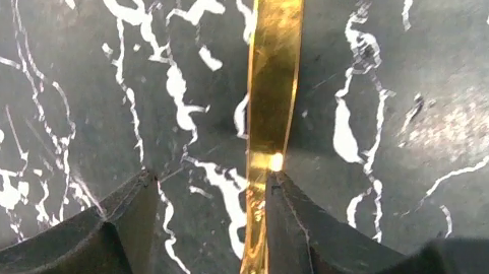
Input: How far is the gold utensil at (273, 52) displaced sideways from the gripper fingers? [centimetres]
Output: right 2.6 cm
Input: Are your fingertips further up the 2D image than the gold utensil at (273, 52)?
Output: no
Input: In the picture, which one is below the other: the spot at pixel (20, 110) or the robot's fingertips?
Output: the robot's fingertips
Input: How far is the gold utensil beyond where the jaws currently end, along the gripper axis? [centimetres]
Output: about 5.4 cm
